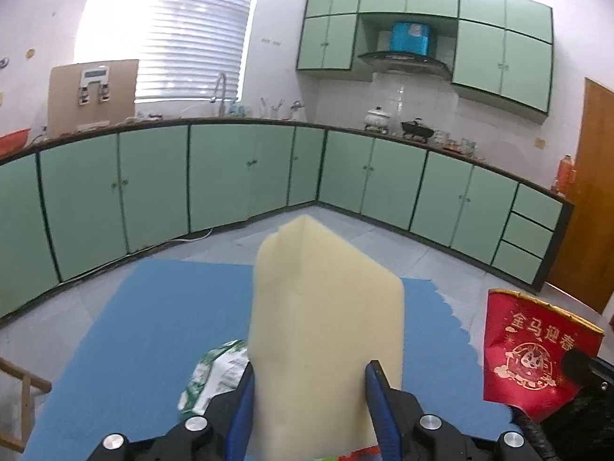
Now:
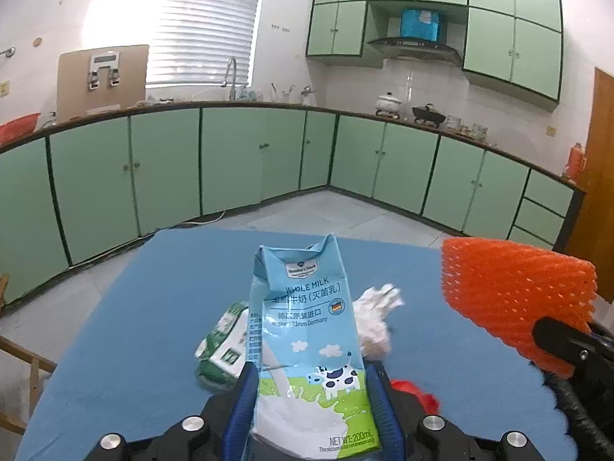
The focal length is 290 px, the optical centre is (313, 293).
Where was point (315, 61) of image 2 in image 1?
[305, 75]
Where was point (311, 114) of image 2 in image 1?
[300, 130]
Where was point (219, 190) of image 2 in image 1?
[207, 207]
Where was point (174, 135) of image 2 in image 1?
[162, 152]
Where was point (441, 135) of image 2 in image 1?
[429, 150]
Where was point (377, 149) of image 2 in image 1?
[365, 164]
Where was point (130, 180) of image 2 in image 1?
[118, 197]
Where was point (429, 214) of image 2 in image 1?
[417, 230]
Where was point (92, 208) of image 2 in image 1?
[81, 225]
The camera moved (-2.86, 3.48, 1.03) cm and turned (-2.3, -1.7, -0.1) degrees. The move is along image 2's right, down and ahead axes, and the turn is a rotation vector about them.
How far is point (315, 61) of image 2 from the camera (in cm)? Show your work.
Match in image 1: (305, 75)
Lens distortion: too large to triangulate
Depth ≈ 217.6 cm
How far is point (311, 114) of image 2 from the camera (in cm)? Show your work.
Match in image 1: (300, 130)
Lens distortion: too large to triangulate
Depth ≈ 190.1 cm
